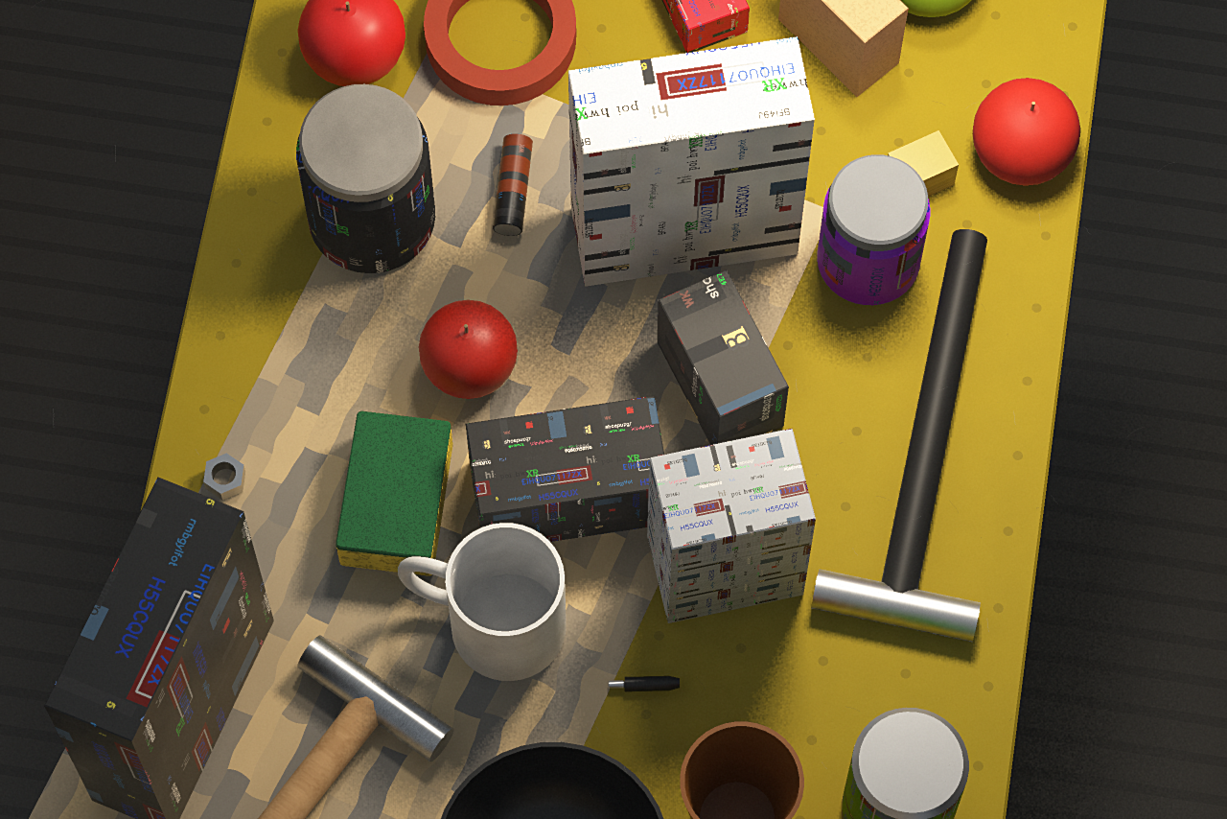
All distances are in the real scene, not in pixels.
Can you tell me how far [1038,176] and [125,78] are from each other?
4.237 feet

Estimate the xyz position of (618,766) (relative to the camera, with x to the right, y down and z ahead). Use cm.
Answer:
(0.3, 23.1, 230.6)

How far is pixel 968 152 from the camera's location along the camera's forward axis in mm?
2531

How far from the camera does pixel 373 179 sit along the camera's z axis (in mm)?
2379

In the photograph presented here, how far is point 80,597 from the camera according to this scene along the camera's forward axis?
3305mm

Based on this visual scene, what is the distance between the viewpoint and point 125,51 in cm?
351.3

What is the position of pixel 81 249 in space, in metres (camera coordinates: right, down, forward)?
(-0.511, -0.153, 3.434)

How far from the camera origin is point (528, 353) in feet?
8.113

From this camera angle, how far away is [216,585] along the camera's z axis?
2203 millimetres

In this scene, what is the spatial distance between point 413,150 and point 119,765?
1.516ft

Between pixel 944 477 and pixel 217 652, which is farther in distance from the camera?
pixel 944 477

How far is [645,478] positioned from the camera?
7.744 feet

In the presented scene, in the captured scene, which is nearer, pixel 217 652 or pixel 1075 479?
pixel 217 652

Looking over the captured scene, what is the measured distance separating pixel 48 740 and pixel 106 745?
1096mm

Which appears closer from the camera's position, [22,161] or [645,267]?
[645,267]

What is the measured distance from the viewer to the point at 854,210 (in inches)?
94.45

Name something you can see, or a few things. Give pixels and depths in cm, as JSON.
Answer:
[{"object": "box", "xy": [729, 525], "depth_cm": 226.6}, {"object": "battery", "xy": [513, 184], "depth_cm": 249.7}]

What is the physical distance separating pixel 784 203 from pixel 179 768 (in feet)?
1.818
